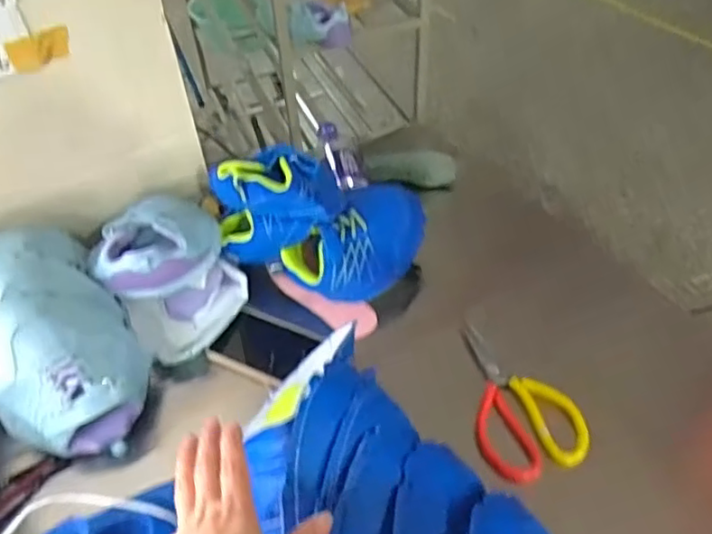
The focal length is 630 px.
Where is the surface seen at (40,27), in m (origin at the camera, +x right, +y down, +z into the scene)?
(-0.320, -0.242, 0.634)

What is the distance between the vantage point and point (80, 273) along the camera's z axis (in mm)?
711

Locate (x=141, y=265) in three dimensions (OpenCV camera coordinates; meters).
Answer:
(-0.235, -0.001, 0.687)

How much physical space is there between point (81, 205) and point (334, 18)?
1.859ft

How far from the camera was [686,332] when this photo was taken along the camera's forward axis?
0.74m

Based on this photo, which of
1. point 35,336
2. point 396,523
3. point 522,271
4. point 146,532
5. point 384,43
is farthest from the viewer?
point 384,43

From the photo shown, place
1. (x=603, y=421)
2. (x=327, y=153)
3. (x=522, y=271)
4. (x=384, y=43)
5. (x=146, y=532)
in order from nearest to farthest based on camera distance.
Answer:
(x=146, y=532) → (x=603, y=421) → (x=522, y=271) → (x=327, y=153) → (x=384, y=43)

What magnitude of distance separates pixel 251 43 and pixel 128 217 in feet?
3.80

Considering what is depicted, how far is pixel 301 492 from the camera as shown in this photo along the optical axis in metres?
0.47

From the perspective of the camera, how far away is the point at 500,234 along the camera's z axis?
2.901 ft

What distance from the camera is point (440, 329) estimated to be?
891 mm

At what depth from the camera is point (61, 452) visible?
0.64m

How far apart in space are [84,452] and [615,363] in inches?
24.13

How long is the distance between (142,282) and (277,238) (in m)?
0.16

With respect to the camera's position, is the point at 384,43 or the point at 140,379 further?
the point at 384,43

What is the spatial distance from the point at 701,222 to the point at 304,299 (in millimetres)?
1660

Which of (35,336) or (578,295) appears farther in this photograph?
(578,295)

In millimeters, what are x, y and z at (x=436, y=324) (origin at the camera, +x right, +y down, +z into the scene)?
(114, 81, 892)

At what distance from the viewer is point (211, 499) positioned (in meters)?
0.41

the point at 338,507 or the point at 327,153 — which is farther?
the point at 327,153

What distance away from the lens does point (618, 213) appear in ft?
7.07

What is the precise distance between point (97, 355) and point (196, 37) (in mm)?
1918

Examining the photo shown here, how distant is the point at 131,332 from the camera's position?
28.22 inches
